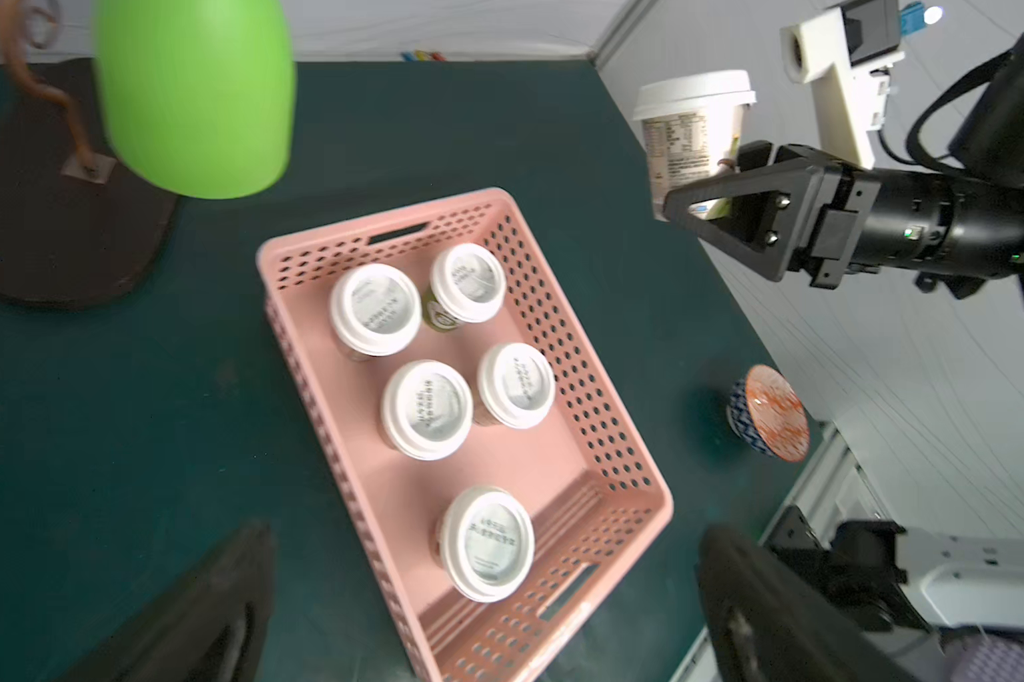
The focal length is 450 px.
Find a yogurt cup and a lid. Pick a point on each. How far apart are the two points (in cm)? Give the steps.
Yogurt cup: pixel (465, 278), depth ≈ 40.9 cm
Lid: pixel (425, 405), depth ≈ 35.1 cm
Difference across the image ≈ 10.0 cm
Depth difference = 40.9 - 35.1 = 5.8 cm
Distance = √(difference across the image² + depth difference²) = √(10.0² + 5.8²) = 11.6 cm
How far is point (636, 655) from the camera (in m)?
0.42
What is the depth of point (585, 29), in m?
0.76
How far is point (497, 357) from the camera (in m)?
0.39
